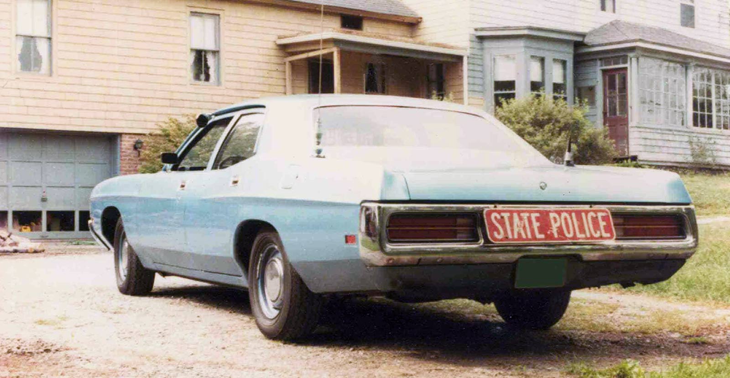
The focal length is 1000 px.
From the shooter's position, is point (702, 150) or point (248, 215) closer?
point (248, 215)

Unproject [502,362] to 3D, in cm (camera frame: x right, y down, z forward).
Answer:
(74, 93, 536)

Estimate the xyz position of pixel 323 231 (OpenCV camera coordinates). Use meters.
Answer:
(-0.22, 0.23, 5.36)

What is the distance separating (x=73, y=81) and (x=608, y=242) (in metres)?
15.8

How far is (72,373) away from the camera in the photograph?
498 centimetres

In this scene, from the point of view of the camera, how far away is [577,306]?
7840mm

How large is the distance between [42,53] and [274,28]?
536cm

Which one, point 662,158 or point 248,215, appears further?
point 662,158

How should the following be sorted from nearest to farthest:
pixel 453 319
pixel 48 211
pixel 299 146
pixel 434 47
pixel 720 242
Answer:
pixel 299 146 < pixel 453 319 < pixel 720 242 < pixel 48 211 < pixel 434 47

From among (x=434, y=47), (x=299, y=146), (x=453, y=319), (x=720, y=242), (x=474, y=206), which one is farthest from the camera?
(x=434, y=47)

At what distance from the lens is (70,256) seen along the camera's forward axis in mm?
14672

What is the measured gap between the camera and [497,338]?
6.32m

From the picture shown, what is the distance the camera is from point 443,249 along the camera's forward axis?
197 inches

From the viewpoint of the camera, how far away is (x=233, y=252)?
6.37 m

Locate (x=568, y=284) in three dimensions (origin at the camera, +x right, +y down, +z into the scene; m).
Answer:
(1.11, 0.52, 5.42)

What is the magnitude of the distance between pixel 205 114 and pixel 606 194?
10.6 ft

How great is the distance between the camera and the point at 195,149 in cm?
761

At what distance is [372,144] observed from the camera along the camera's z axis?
618 centimetres

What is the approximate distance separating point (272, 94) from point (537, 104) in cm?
586

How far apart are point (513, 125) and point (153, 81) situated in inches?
303

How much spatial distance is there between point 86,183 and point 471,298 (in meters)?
15.8

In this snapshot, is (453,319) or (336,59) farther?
(336,59)

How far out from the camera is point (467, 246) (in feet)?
16.6
